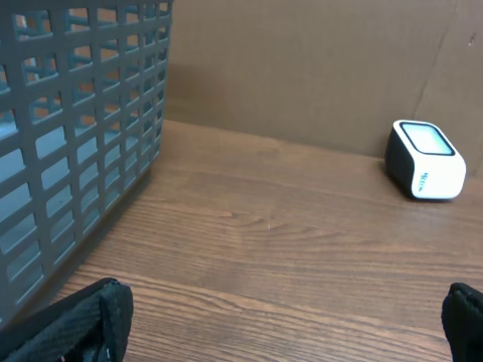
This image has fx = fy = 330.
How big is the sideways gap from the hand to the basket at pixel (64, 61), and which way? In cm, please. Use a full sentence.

Relative to the jaws, the side-to-side position of the basket is 13.6cm left.

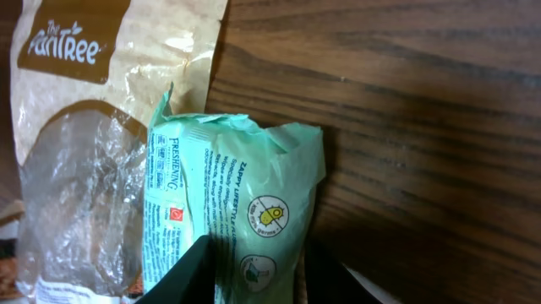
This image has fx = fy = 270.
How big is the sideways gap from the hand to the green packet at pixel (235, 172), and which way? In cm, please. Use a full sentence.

Relative to the jaws, the side-to-side position of the green packet is 1.0cm left.

